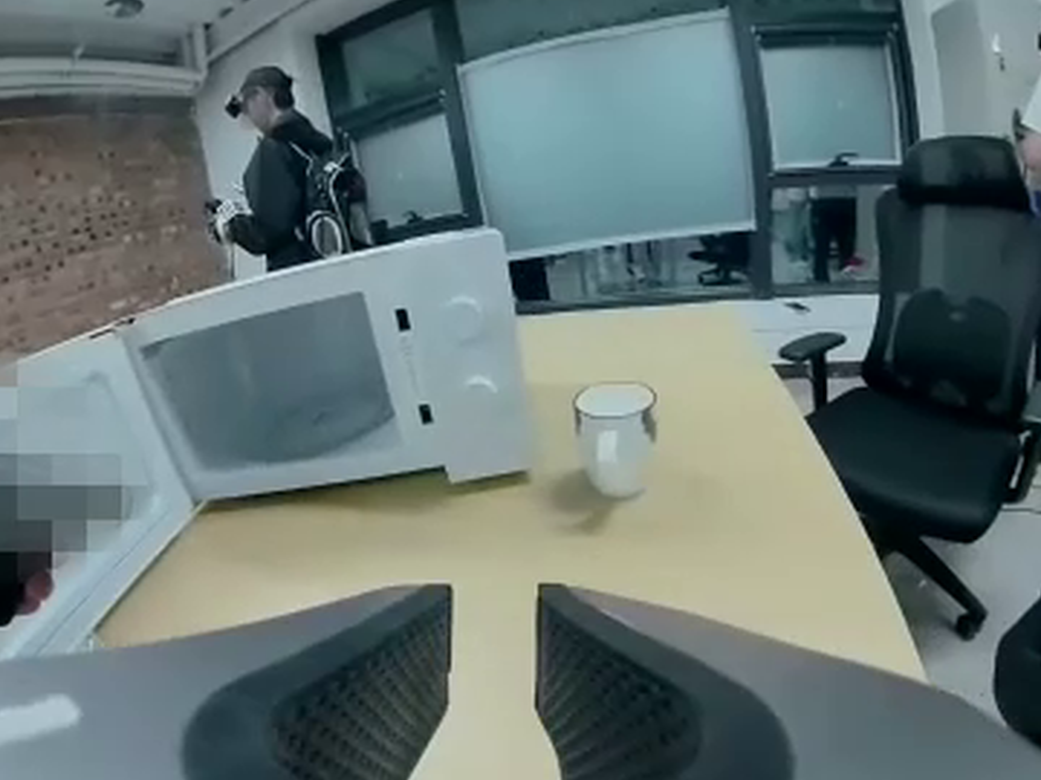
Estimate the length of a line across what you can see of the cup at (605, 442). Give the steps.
Real size: about 6.6 cm
Endpoints: (579, 442), (654, 442)
Apparent size = 654 - 579 = 75 px
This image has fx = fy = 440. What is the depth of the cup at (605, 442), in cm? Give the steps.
Distance from the camera = focal length * real size / apparent size = 440 * 6.6 / 75 = 38.7 cm
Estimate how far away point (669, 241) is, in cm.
237.8
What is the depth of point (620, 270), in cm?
255.1
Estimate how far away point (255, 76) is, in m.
1.337
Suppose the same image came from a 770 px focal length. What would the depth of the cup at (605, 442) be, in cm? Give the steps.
Distance from the camera = focal length * real size / apparent size = 770 * 6.6 / 75 = 67.8 cm
